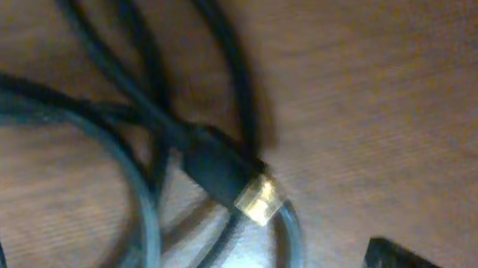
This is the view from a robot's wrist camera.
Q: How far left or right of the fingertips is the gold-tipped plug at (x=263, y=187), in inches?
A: Right 1 in.
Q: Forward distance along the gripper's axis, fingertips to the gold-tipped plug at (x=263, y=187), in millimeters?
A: 20 mm.
